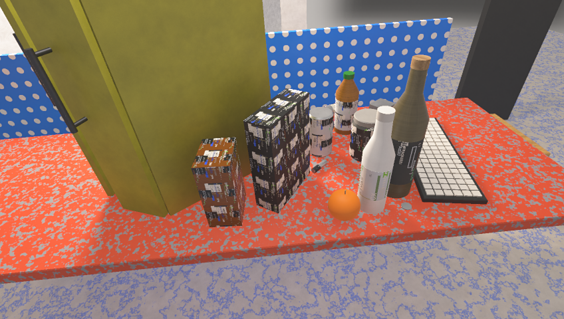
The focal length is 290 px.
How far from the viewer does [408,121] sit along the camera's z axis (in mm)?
548

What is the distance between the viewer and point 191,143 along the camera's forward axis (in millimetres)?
607

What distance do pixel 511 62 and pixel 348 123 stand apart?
220.2 centimetres

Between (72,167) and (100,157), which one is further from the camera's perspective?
(72,167)

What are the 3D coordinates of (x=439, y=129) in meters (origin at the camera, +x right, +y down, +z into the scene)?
(0.452, -0.087, 0.844)

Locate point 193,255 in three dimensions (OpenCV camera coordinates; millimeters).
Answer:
(-172, 186, 571)

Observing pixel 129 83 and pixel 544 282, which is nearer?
pixel 129 83

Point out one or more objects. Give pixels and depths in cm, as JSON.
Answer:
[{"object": "can", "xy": [320, 131], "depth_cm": 74.4}, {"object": "box", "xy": [279, 147], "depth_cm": 56.4}, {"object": "keyboard", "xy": [444, 171], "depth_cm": 69.6}, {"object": "bottle", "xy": [346, 104], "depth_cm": 81.9}]

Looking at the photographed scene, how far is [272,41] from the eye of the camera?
1076 mm

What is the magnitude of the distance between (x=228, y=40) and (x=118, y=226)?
18.01 inches

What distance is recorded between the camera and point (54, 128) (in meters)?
1.211

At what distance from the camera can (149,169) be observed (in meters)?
0.583

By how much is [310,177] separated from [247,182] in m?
0.158

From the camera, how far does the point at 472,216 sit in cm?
60.6

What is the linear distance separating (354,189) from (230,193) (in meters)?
0.296

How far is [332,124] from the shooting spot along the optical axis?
0.750 m

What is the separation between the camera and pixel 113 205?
0.693m

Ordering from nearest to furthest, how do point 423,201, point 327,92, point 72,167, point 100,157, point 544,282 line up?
point 100,157, point 423,201, point 72,167, point 327,92, point 544,282
